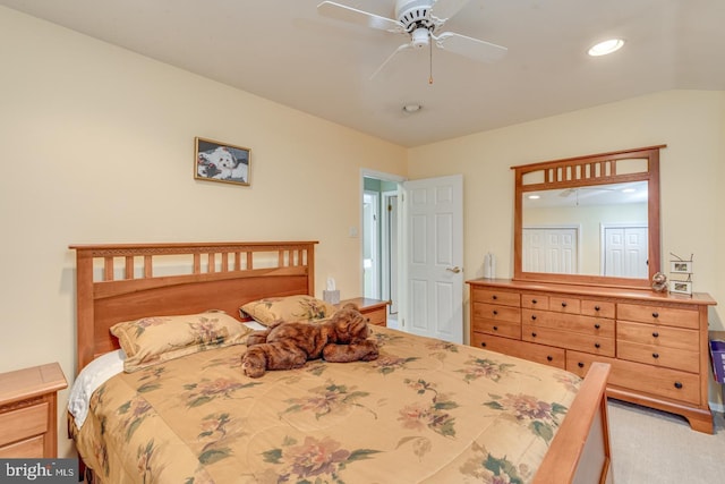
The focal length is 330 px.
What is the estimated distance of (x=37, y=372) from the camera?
1665 mm

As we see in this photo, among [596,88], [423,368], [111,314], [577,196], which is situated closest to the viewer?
[423,368]

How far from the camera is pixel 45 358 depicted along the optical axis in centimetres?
179

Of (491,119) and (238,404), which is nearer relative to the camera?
(238,404)

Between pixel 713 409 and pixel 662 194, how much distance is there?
5.55 feet

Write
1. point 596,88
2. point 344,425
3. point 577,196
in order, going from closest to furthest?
point 344,425, point 596,88, point 577,196

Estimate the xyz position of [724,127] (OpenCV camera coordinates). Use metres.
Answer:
(2.71, -0.86, 2.49)

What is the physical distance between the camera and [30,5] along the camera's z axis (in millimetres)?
1679

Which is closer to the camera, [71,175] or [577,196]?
[71,175]

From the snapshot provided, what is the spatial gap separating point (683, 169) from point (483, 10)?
2241 mm

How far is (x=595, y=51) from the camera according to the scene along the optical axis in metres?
2.09

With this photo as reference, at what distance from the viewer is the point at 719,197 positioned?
2514 millimetres

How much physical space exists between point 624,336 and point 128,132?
378 cm

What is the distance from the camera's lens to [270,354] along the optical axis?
1.67 m

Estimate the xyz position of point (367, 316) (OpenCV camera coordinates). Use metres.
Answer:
(0.05, 0.68, 3.03)

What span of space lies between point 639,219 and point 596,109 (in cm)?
105

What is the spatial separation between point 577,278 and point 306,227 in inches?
101

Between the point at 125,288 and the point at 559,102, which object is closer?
the point at 125,288

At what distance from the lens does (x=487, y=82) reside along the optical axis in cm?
250

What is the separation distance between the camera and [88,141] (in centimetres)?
194

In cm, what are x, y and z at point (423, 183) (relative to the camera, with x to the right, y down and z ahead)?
(76, -74, 415)

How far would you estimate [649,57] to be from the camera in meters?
2.16

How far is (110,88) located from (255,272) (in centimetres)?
148
